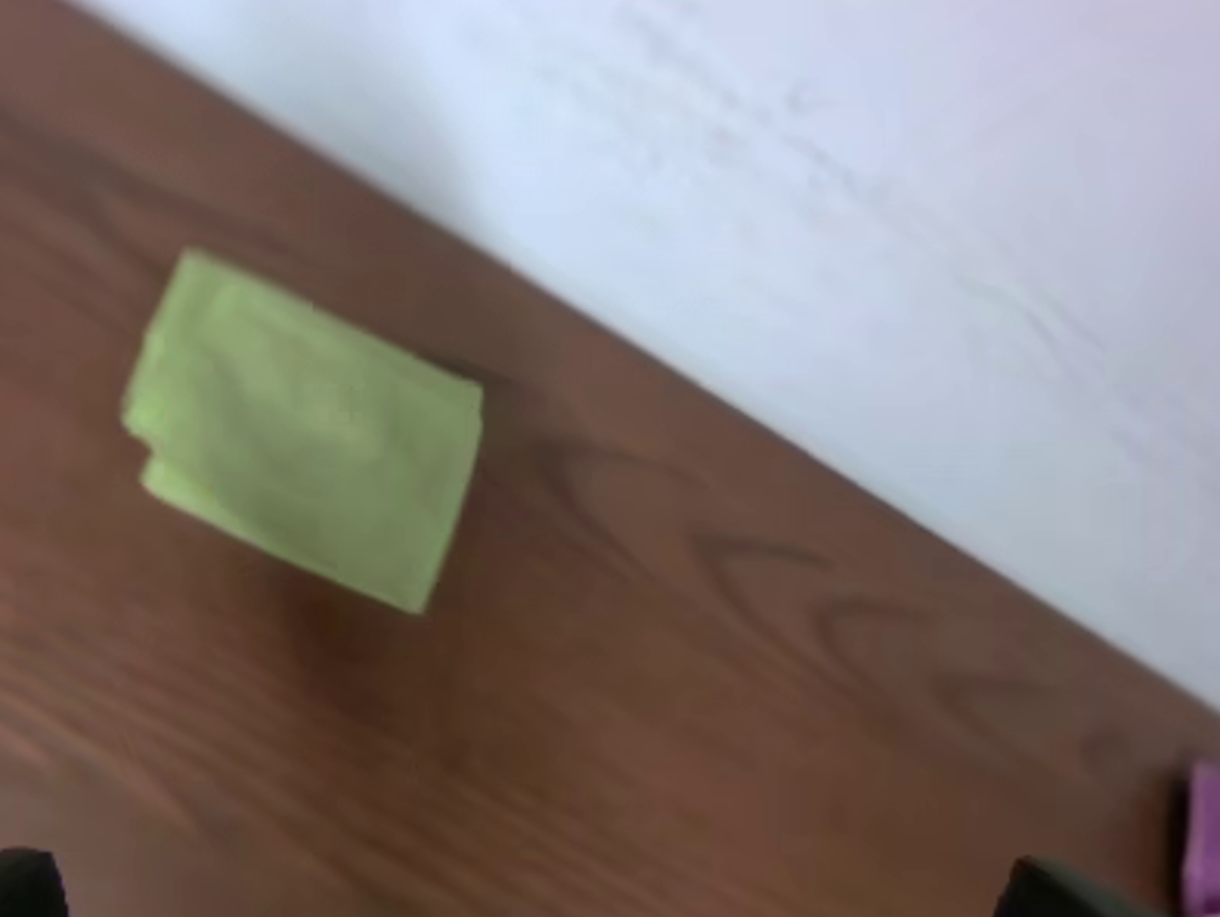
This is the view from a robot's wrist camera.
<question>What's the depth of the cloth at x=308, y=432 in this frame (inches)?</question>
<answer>~18.2 in</answer>
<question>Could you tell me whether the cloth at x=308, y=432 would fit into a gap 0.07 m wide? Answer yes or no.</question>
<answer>no</answer>
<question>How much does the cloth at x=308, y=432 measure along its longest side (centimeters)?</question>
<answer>~16.0 cm</answer>
